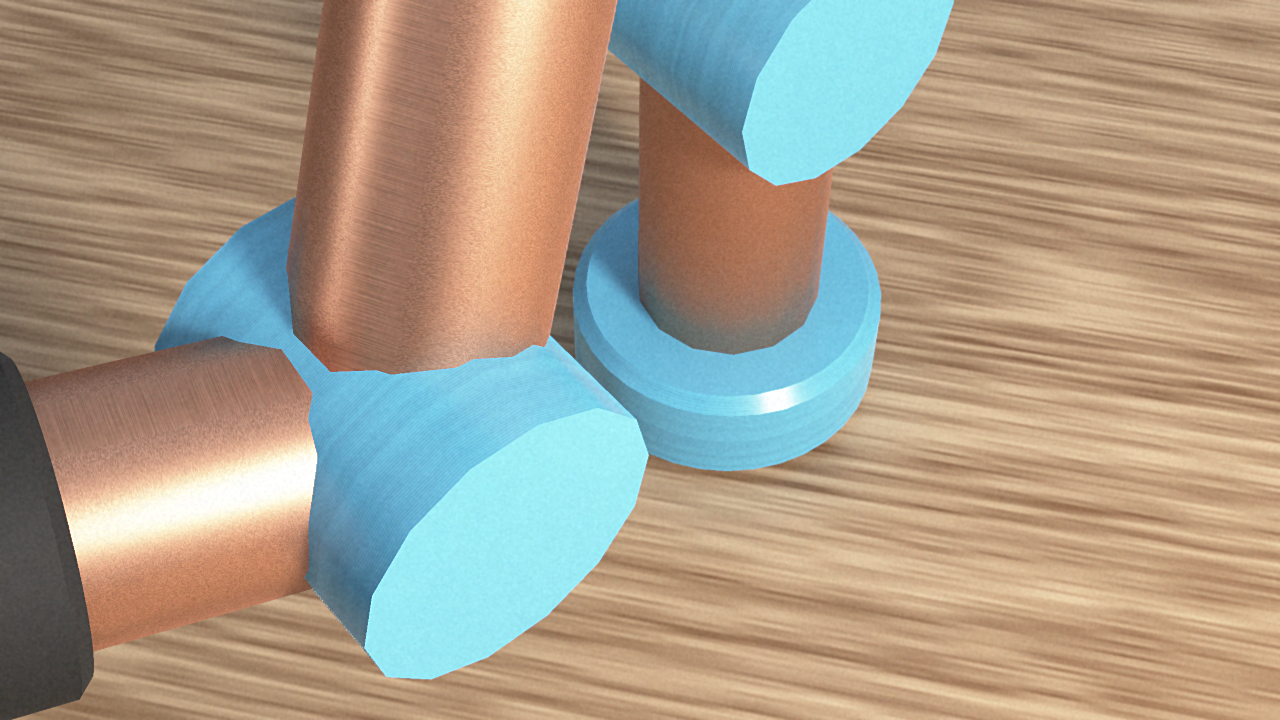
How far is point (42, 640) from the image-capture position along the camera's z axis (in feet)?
1.134

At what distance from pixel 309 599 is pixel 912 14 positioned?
0.231 m

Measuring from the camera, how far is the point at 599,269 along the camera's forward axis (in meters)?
0.583

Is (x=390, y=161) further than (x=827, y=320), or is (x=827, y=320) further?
(x=827, y=320)

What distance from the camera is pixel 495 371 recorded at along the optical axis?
36.9 cm

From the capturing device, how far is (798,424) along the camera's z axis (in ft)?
1.862

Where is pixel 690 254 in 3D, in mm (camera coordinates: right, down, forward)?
(14, -28, 535)

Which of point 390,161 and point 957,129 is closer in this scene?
point 390,161

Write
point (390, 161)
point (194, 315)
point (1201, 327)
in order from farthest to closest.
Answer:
point (1201, 327)
point (194, 315)
point (390, 161)

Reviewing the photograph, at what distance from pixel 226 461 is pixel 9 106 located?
1.160 feet

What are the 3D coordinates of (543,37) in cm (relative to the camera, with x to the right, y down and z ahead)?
(-1.7, -5.6, 34.5)

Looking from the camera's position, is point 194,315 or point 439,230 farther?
point 194,315

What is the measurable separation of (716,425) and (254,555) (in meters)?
0.214

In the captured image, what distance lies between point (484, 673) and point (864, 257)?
165mm

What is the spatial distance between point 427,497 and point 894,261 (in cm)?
30.6

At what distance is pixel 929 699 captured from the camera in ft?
1.764

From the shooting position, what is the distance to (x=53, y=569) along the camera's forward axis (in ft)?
1.123

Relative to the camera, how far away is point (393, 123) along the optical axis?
349mm

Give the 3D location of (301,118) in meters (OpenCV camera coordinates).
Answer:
(-0.113, -0.081, 0.668)

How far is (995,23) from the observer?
0.698m

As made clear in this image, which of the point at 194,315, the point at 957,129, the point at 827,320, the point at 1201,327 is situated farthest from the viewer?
the point at 957,129

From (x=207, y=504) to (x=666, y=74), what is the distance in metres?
0.170

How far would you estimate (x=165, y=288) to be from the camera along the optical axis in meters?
0.623
